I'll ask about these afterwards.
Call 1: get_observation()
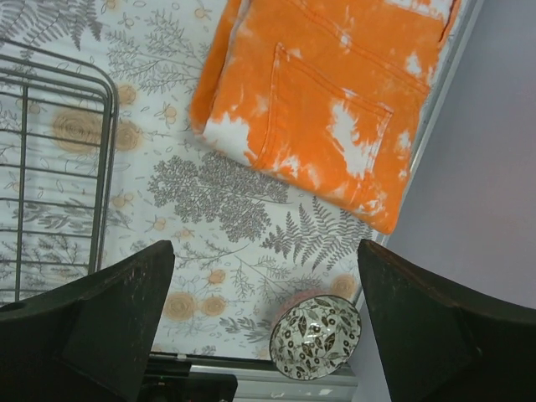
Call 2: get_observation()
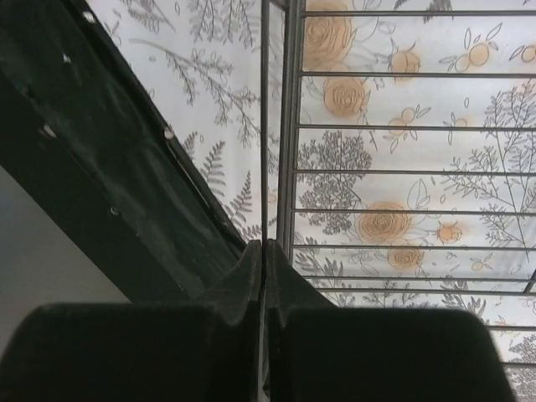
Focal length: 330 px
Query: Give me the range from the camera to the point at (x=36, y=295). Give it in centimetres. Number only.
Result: 31.8
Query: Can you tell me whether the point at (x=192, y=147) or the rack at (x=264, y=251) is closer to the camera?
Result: rack at (x=264, y=251)
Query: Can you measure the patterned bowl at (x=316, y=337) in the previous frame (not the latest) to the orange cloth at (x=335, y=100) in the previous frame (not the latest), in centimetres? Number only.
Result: 30.1
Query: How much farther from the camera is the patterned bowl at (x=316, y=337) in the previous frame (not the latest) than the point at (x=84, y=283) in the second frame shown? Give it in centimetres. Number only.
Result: 12.9
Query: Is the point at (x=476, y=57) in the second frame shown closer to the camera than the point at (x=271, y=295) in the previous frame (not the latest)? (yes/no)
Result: Yes.
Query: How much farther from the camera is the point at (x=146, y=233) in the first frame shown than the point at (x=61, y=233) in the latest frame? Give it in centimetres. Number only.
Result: 7.7
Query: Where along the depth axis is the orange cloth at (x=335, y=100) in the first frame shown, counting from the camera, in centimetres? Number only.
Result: 33.0
